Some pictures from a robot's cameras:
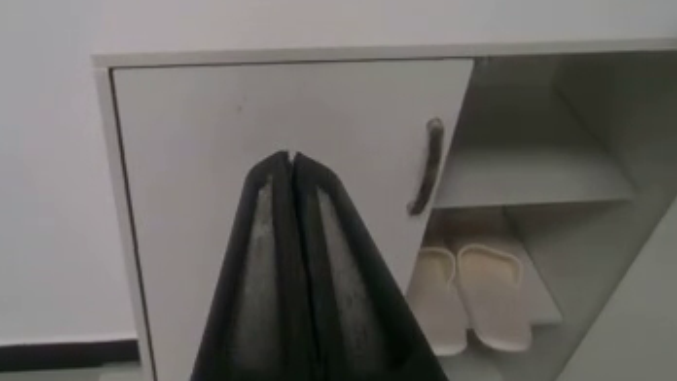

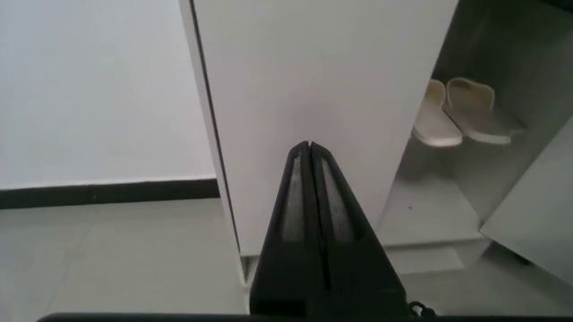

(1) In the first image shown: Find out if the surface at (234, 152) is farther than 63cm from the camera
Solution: no
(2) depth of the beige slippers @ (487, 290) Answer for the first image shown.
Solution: about 80.1cm
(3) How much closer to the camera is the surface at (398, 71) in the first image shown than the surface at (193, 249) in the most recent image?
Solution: 25.8cm
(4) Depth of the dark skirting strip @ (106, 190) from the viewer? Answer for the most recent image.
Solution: about 73.5cm
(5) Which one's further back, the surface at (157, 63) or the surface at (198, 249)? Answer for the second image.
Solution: the surface at (198, 249)
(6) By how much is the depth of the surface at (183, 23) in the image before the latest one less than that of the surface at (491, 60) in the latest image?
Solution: 13.1cm
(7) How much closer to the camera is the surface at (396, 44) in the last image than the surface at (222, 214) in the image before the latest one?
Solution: 18.9cm
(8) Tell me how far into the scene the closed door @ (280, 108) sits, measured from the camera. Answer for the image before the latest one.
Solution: about 41.7cm
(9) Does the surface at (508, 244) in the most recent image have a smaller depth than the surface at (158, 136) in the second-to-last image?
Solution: no
